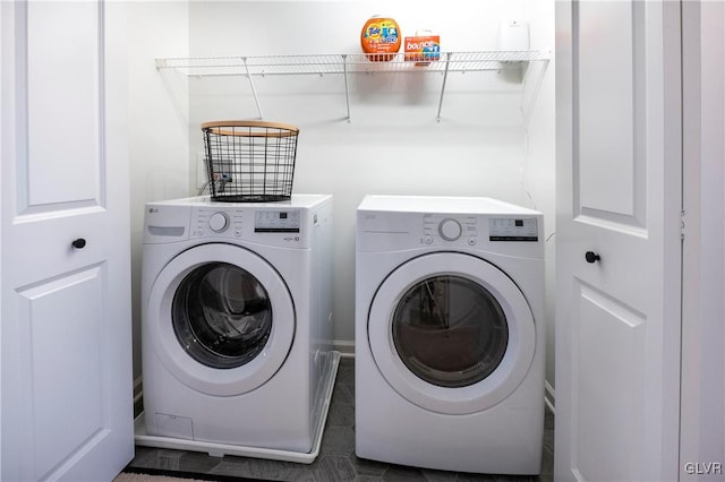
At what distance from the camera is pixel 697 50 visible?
2.04 ft

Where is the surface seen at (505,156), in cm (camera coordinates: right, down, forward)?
(75, -44, 200)

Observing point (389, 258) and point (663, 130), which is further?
point (389, 258)

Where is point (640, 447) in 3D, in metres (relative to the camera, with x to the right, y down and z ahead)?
(0.55, 0.41, 0.75)

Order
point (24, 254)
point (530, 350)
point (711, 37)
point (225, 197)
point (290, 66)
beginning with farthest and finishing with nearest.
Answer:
point (290, 66) > point (225, 197) > point (530, 350) > point (24, 254) > point (711, 37)

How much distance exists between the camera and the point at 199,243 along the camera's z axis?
1304 mm

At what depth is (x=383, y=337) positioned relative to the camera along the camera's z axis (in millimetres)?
1255

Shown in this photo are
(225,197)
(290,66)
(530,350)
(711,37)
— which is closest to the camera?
(711,37)

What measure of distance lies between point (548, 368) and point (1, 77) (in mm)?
2109

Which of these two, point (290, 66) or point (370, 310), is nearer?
point (370, 310)

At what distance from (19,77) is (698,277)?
4.75 ft

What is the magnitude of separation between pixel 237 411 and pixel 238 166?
3.95 ft

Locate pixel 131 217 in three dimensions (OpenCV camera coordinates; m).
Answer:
(-0.96, -0.10, 1.59)

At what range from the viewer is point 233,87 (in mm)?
2107

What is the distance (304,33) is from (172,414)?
192cm

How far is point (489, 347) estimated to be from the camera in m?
1.29

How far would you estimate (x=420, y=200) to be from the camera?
1.68m

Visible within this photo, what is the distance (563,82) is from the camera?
3.40ft

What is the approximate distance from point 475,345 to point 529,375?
0.61 ft

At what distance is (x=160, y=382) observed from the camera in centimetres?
136

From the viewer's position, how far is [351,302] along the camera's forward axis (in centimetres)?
212

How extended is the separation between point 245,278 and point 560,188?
109cm

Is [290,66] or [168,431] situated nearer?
[168,431]
